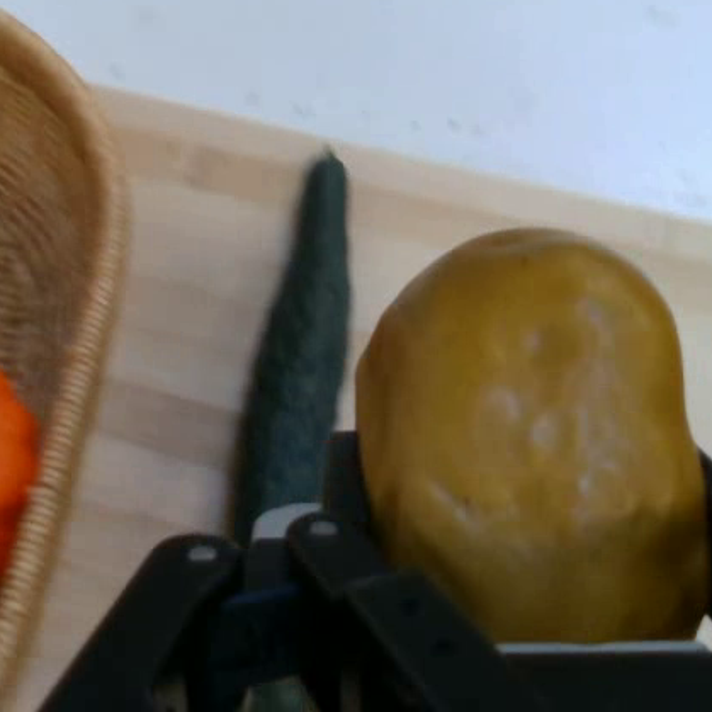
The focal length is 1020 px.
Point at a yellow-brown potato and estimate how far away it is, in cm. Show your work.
Pixel: (532, 469)
Edges: (360, 449), (688, 427)
Span in the image = √((688 - 360)² + (449 - 427)²) = 329 px
Physical span ≈ 4.9 cm
Distance from the camera = focal length · physical span / span in the image = 1020 · 4.9 / 329 = 15.2 cm
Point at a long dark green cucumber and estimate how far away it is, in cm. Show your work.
Pixel: (288, 422)
Edges: (260, 342), (345, 360)
Span in the image = √((345 - 260)² + (360 - 342)²) = 87 px
Physical span ≈ 3.1 cm
Distance from the camera = focal length · physical span / span in the image = 1020 · 3.1 / 87 = 36.3 cm
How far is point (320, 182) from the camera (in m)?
0.420
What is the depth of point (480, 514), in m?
0.141
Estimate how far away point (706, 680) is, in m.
0.106
